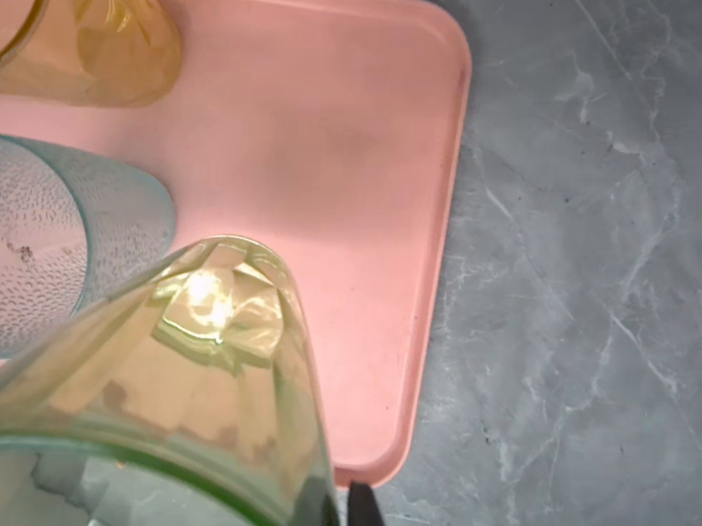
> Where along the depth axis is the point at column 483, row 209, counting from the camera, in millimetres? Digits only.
286
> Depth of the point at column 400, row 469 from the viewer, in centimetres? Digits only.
31.2
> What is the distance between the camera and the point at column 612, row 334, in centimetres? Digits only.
29.7
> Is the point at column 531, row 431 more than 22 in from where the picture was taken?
No.
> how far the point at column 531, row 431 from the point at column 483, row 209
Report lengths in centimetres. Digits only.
13.1
